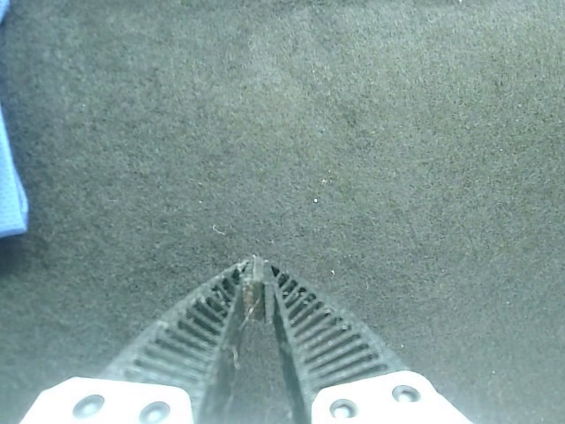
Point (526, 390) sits 0.142 metres from the camera.
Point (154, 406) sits 0.073 metres from the camera.
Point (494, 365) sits 0.142 metres from the camera.
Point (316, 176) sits 0.145 metres from the camera.
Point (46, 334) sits 0.128 metres from the camera.
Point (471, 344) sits 0.142 metres from the camera.
